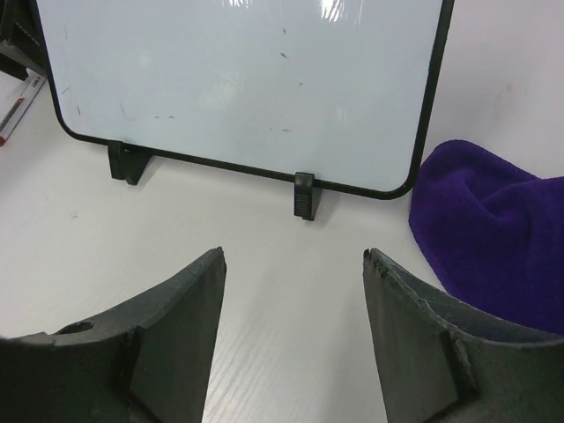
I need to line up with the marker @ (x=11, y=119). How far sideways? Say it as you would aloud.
twenty-eight centimetres left
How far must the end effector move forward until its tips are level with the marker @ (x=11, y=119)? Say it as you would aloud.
twenty-three centimetres
